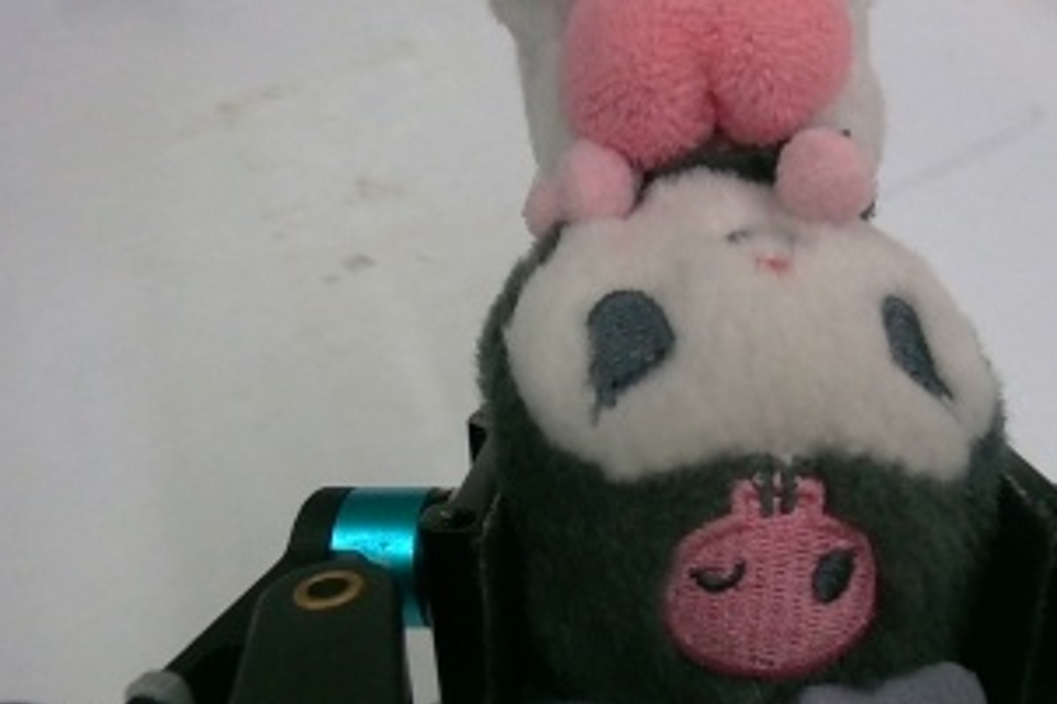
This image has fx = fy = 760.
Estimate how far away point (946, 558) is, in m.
0.058
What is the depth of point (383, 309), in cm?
23.3
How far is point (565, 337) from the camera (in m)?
0.057
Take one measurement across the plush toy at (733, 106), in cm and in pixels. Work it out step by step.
Actual size ≈ 3.3 cm
Endpoints: (528, 116), (881, 100)
Size in pixels = √((881 - 528)² + (116 - 100)²) = 353 px
